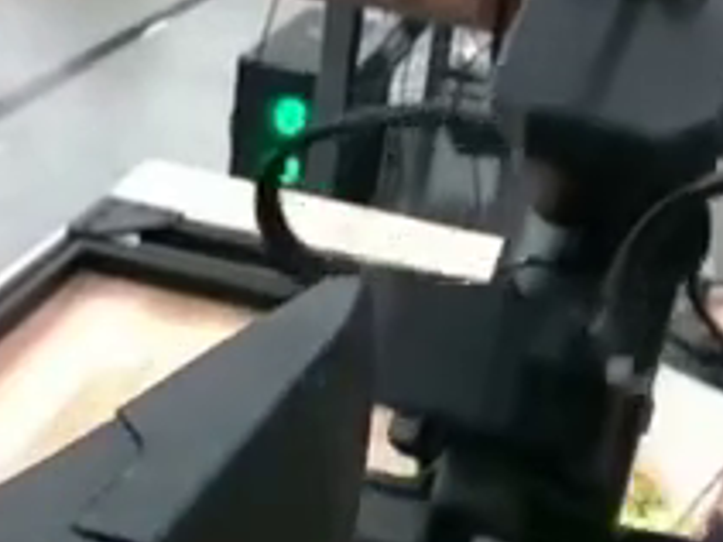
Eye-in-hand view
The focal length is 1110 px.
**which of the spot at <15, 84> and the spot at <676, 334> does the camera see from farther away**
the spot at <15, 84>

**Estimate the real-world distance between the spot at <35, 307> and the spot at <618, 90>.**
around 56.5 centimeters

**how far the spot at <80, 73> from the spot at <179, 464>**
around 368.9 centimeters

